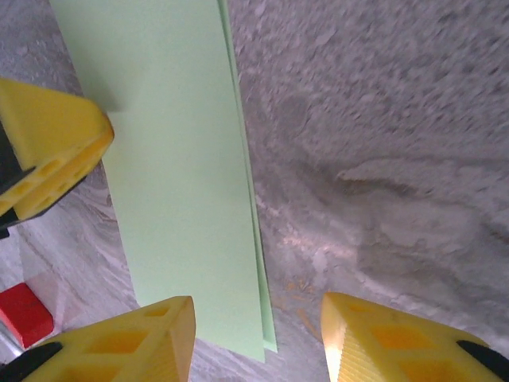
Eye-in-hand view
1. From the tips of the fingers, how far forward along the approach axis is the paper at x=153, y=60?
6.6 cm
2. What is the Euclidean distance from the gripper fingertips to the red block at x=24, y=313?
34.7 cm
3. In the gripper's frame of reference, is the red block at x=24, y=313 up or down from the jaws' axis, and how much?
18.2 cm down
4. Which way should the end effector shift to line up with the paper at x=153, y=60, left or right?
left
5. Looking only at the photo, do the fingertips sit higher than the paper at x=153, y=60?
no
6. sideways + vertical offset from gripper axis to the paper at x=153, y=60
4.2 cm left, 6.7 cm up
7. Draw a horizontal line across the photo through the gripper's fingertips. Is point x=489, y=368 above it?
no
